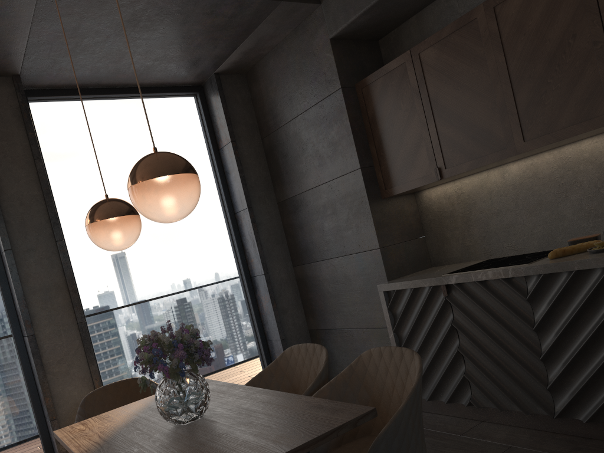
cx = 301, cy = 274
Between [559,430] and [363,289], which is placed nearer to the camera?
[559,430]

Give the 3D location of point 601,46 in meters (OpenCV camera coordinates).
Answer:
(1.42, -1.08, 2.47)

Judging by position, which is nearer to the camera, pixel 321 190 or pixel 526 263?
pixel 526 263

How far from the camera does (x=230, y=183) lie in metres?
4.73

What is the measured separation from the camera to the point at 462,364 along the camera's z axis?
3326 millimetres

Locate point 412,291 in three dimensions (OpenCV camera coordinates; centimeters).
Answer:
(74, 12, 349)

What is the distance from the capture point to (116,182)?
168 inches

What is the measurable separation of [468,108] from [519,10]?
1.86 feet

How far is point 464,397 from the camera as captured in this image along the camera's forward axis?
3373 millimetres

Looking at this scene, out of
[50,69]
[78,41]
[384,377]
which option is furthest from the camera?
[50,69]

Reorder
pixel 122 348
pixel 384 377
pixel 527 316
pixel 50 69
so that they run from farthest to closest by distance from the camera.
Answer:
pixel 122 348
pixel 50 69
pixel 527 316
pixel 384 377

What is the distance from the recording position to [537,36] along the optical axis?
271cm

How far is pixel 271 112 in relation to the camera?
4.54 m

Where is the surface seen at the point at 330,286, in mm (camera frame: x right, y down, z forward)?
(242, 107, 4406)

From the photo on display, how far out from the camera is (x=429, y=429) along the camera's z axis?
3.37 m

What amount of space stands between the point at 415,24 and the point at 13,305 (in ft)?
11.5

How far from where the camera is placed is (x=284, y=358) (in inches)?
113

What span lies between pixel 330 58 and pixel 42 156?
2.28m

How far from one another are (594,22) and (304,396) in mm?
2214

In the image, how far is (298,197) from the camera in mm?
4499

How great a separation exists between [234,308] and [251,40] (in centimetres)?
224

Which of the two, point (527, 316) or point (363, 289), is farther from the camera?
point (363, 289)

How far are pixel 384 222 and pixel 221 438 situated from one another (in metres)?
2.48
